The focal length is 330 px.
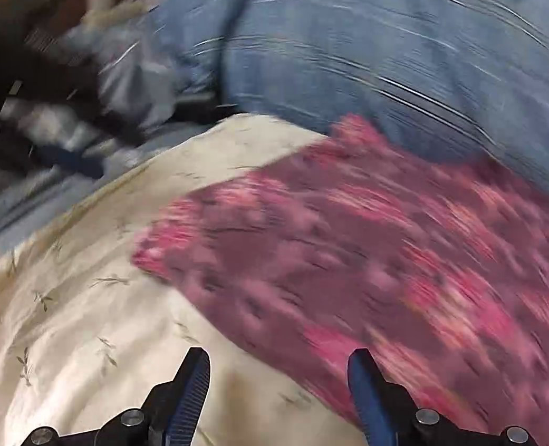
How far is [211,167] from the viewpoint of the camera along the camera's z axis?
0.990ft

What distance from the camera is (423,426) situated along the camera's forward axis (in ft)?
0.201

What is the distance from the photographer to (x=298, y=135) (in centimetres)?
36.9

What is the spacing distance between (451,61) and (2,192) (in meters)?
0.519

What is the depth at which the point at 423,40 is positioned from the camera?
0.943 ft

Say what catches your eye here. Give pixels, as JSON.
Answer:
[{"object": "sheet", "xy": [85, 331]}, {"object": "garment", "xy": [427, 268]}]

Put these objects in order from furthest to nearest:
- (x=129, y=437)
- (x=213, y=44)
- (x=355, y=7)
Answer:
(x=213, y=44), (x=355, y=7), (x=129, y=437)

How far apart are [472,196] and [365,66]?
188 mm

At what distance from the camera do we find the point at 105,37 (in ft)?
1.384

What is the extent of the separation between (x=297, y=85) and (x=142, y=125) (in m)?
0.206

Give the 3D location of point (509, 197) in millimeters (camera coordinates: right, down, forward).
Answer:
(221, -32, 250)

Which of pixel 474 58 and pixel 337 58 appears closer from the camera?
pixel 474 58

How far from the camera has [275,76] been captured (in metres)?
0.392

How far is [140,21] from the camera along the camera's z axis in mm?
474

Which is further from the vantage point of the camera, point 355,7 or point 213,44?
point 213,44

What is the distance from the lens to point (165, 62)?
1.431 ft

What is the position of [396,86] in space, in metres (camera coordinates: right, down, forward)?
(0.130, -0.153, 0.316)

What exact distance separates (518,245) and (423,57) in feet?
0.713
